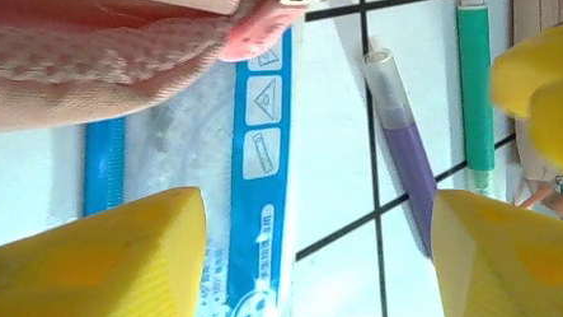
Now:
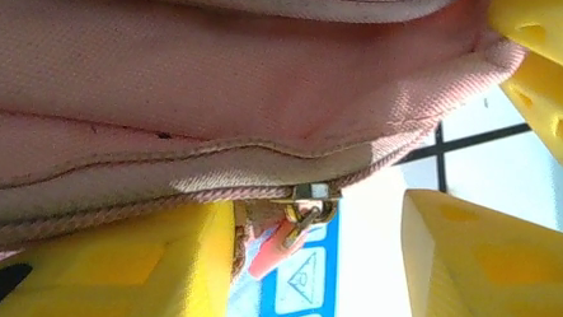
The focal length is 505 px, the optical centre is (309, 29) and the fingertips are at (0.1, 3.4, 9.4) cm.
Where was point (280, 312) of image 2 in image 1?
[249, 124]
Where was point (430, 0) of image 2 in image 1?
out of view
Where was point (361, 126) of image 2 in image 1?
out of view
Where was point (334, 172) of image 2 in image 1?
out of view
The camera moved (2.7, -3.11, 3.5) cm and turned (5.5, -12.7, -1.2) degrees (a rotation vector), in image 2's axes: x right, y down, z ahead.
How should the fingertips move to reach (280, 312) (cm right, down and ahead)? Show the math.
Match in image 1: (249, 124)
Lens distortion: small
With the camera's turn undone = (249, 124) rotated by (-5.5, 12.7, 1.2) degrees = (359, 175)
Parallax in y = 175 - 312 = -137 px
Pixels from centre = 175 - 29 = 146 px
Depth = (focal length * move down - pixels from centre * move ahead) / parallax = (505 * (-3.11) - 146 * 3.5) / (-137) = (-1570.55 - 511) / (-137) = -2081.55 / (-137) = 15.2 cm
Right of the camera = (x - centre x) * depth / focal length = (280 - 309) * 15.2 / 505 = -0.9 cm
Down from the camera = (y - centre y) * depth / focal length = (312 - 29) * 15.2 / 505 = 8.5 cm
From the fingertips = (right, down, depth) - fingertips = (-0.9, 8.5, 15.2) - (0.1, 3.4, 9.4) = (-1.0, 5.1, 5.8) cm
Is that point where the fingertips would close? no
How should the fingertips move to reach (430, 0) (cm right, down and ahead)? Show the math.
Match in image 1: out of view, so can't triangulate
Depth ~ 10.8 cm
Right of the camera = (x - centre x) * depth / focal length = (430 - 309) * 10.8 / 505 = 2.6 cm
Down from the camera = (y - centre y) * depth / focal length = (0 - 29) * 10.8 / 505 = -0.6 cm
From the fingertips = (right, down, depth) - fingertips = (2.6, -0.6, 10.8) - (0.1, 3.4, 9.4) = (2.5, -4.0, 1.4) cm
Is that point where the fingertips would close? no
